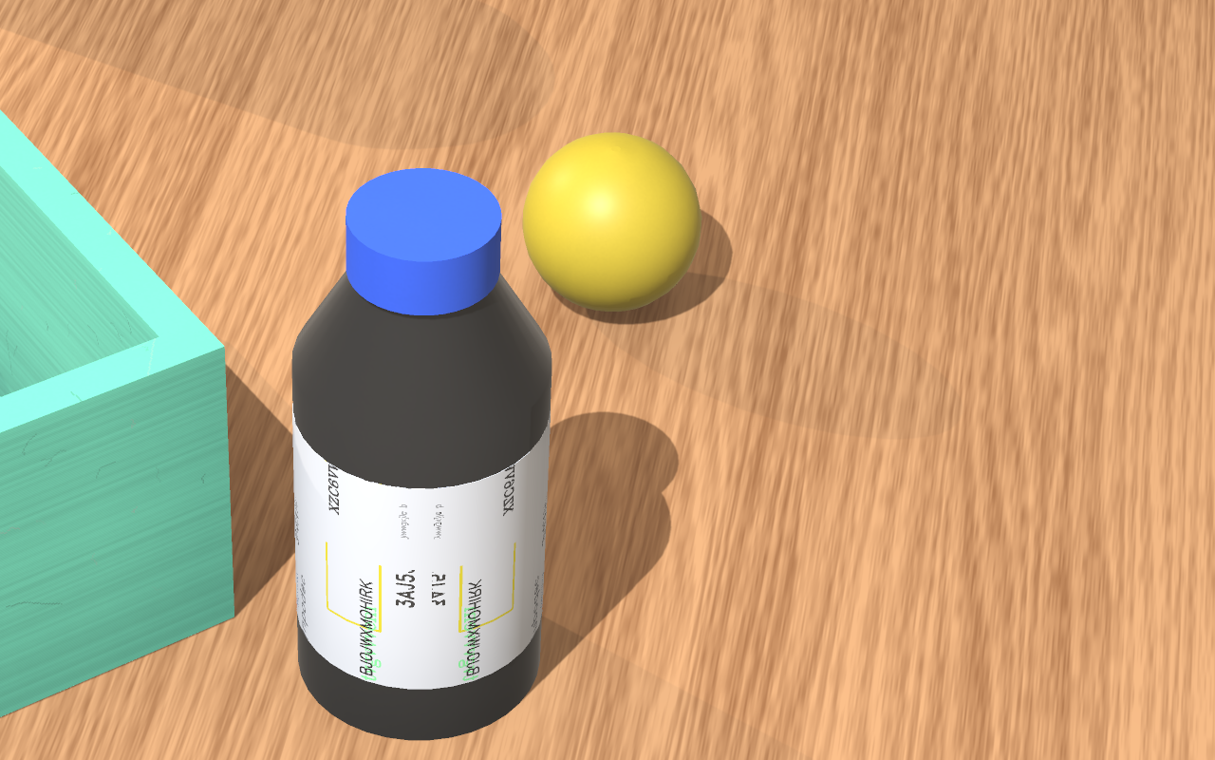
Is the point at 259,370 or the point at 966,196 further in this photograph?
the point at 966,196

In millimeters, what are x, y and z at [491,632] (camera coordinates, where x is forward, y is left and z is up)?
(702, 24, -52)

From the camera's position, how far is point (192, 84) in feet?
2.936

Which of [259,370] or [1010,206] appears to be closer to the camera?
[259,370]

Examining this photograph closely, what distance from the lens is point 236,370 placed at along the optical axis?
2.643ft

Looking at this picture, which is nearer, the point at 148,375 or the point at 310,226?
the point at 148,375

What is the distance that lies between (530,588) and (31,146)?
148 millimetres

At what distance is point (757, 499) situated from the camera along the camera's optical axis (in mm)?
778

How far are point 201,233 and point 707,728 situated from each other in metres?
0.205

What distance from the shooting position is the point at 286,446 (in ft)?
2.577

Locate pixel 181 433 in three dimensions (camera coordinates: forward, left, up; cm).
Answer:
(70.0, 8.7, -1.1)

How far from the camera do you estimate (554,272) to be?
2.655 feet

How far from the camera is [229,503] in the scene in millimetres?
720

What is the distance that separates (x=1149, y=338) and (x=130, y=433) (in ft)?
0.875

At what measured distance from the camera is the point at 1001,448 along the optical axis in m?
0.795

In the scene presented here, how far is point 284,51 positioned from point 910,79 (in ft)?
0.545

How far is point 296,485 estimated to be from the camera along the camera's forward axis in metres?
0.695
